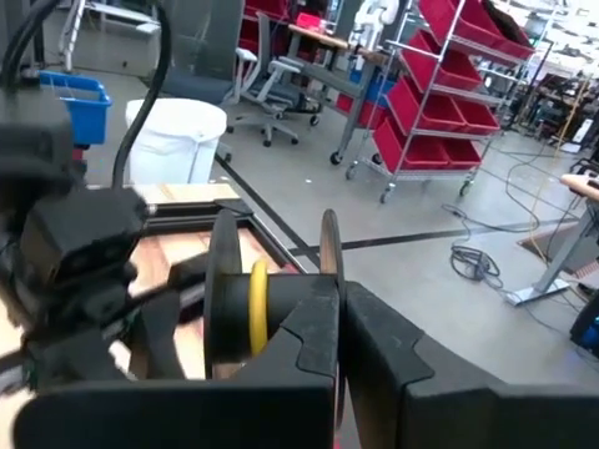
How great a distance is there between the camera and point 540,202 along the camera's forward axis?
4162mm

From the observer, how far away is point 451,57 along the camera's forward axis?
2882mm

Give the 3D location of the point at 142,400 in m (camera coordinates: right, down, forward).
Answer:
(-0.013, 0.015, 0.034)

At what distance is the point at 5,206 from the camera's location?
234 mm

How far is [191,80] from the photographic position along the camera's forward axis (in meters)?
2.689

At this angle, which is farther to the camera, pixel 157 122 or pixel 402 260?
pixel 402 260

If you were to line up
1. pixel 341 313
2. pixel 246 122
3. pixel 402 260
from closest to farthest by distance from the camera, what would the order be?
pixel 341 313 → pixel 402 260 → pixel 246 122

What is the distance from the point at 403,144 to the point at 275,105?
47.77 inches

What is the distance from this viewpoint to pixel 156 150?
5.411ft

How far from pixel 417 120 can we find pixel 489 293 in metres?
1.304

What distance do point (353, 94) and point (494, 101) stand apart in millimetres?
1161

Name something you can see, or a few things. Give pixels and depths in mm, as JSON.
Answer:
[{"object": "reel", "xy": [233, 306], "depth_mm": 108}]

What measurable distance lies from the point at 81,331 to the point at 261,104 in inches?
136.18

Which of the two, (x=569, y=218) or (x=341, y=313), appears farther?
(x=569, y=218)

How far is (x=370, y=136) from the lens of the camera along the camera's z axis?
3.555m

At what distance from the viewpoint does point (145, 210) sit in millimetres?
233

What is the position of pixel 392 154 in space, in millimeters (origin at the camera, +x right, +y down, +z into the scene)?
(716, -542, 3106)

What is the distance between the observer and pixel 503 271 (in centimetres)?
263.7
